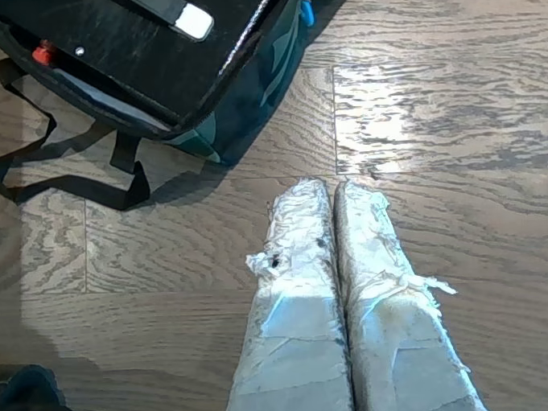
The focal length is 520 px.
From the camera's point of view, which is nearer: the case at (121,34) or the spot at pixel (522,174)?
The nearer one is the case at (121,34).

